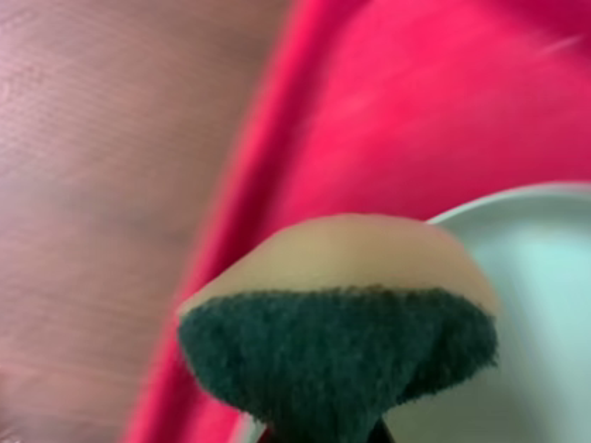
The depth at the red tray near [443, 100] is 5.2 in.
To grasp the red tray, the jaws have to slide right.
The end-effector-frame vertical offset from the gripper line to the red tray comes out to 2.1 in up.
